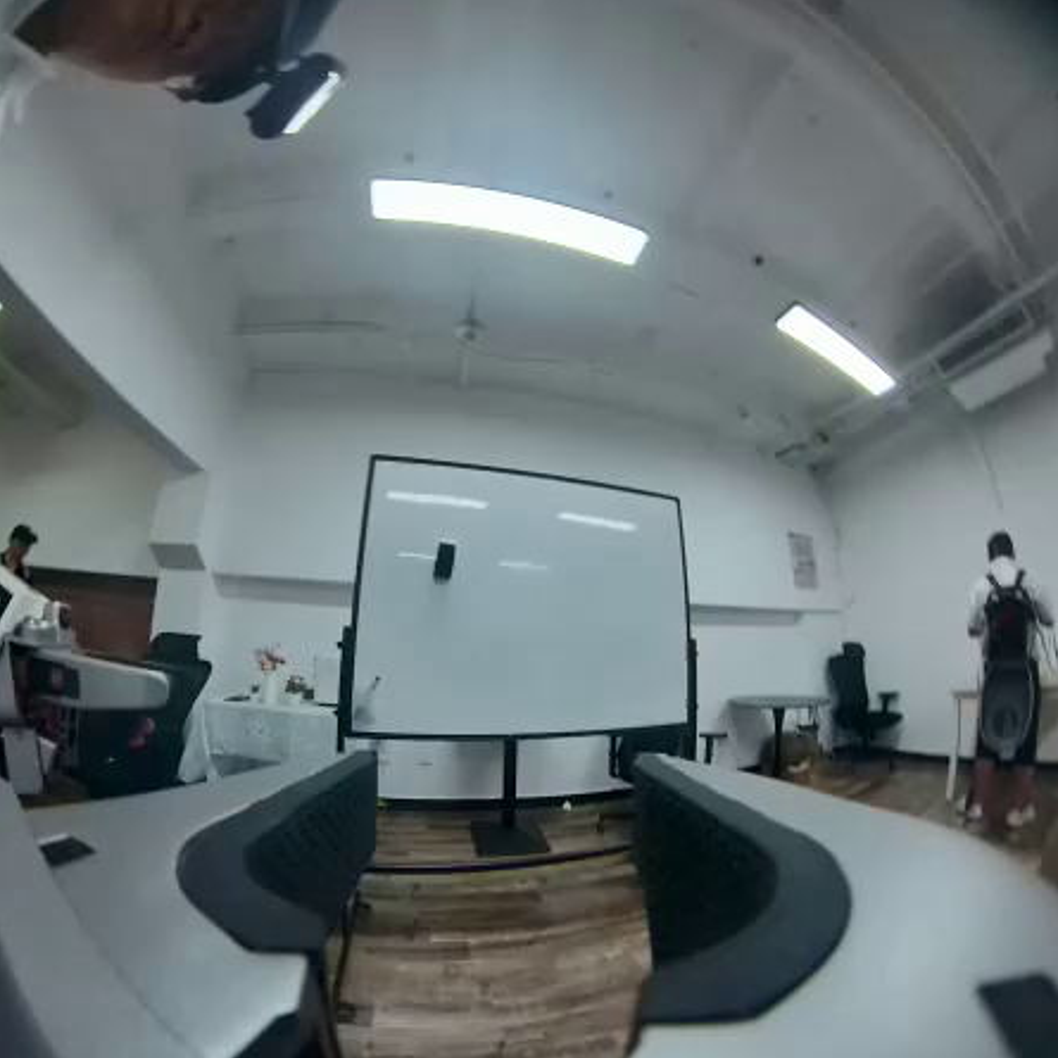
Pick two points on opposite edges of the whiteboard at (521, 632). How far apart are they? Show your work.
True span ≈ 91.2 cm
Edge pixels: (518, 737), (526, 473)
Apparent span = √((526 − 518)² + (737 − 473)²) = 264 px
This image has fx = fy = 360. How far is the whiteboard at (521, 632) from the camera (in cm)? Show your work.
Depth = focal length × true span / apparent span = 360 × 91.2 / 264 = 124.4 cm
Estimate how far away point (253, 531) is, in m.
2.254
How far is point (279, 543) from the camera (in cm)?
226.8
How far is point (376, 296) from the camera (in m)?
2.034
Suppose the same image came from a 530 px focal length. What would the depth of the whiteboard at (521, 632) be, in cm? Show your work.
Depth = focal length × true span / apparent span = 530 × 91.2 / 264 = 183.1 cm
